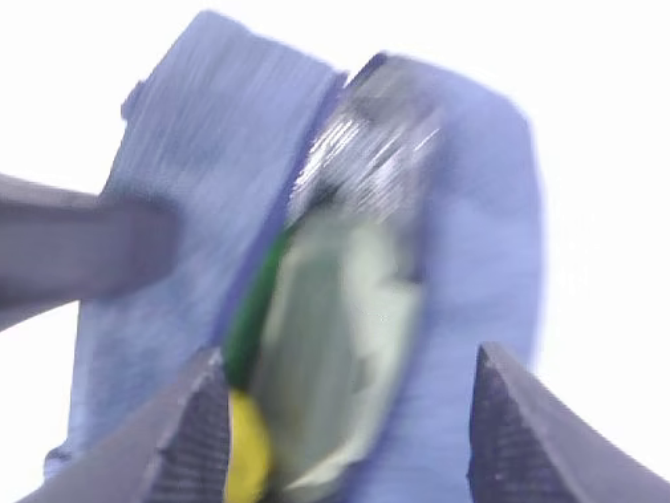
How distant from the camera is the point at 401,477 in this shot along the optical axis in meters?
0.149

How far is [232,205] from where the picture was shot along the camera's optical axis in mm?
157

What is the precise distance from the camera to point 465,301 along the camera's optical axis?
0.145 metres

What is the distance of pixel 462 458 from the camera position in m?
0.147

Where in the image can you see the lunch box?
(336, 343)

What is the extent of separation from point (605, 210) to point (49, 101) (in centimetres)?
37.5

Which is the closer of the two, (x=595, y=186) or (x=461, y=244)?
(x=461, y=244)

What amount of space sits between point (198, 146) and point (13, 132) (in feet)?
1.251

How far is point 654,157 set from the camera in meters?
0.318

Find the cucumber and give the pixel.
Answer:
(263,297)

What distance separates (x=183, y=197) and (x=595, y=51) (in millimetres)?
253

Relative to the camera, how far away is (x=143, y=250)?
163 mm

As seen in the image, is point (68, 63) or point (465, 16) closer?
point (465, 16)

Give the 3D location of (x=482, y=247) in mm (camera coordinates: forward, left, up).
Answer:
(144, -33, 1)

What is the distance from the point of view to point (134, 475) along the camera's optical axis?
78 mm

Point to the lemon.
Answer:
(246, 450)

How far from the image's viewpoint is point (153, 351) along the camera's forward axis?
165mm

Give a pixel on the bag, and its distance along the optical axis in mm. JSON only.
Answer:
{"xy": [469, 224], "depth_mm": 144}

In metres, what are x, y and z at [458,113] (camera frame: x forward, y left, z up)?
(0.141, -0.027, 0.030)

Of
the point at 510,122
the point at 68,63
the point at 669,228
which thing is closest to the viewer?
the point at 510,122
